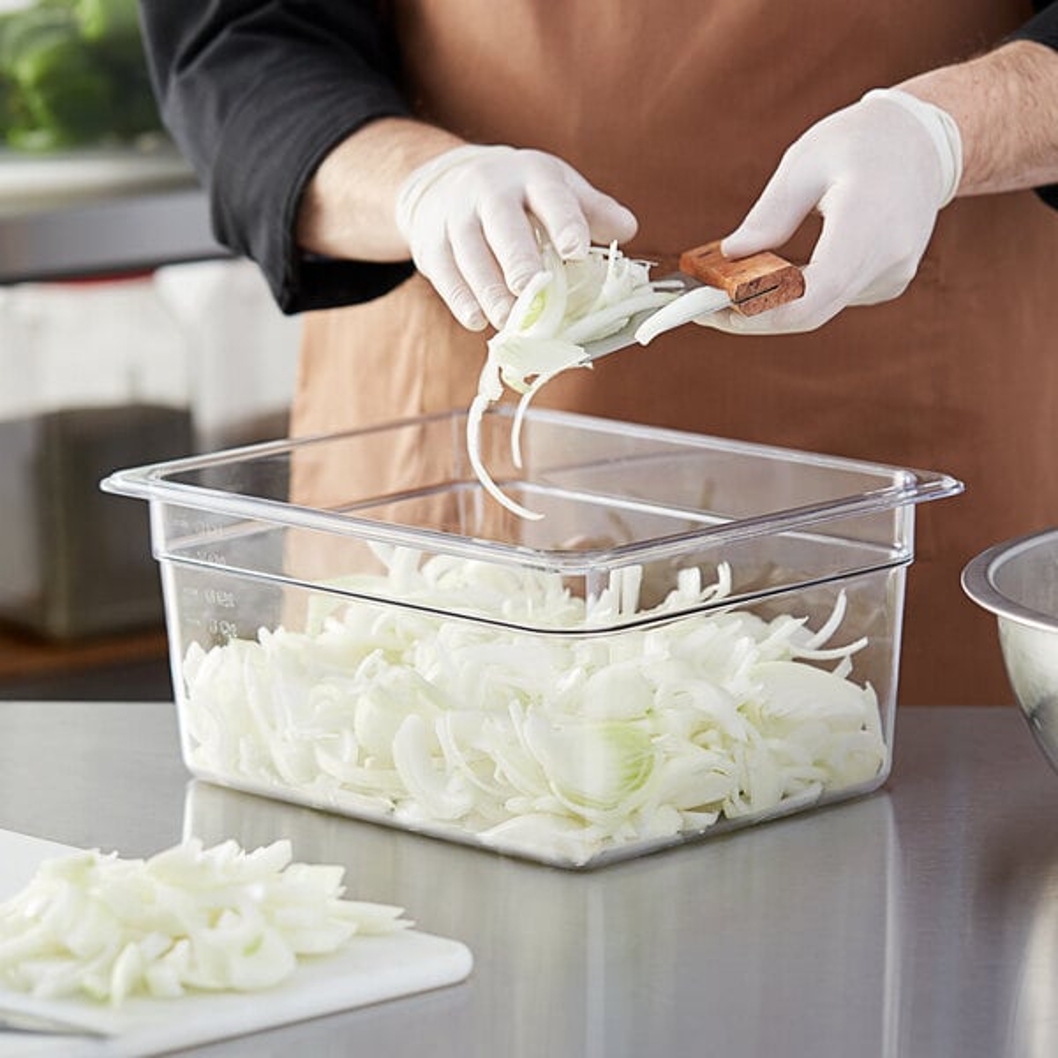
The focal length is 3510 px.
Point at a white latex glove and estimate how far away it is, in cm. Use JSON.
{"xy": [856, 205], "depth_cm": 176.1}
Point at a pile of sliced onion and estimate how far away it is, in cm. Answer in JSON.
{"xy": [538, 713], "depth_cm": 151.7}
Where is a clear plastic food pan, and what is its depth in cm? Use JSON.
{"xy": [535, 628], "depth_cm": 151.9}
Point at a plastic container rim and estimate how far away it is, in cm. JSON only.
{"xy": [538, 556], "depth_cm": 149.1}
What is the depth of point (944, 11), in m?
2.000
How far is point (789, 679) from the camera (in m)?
1.591
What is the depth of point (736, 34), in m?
1.988
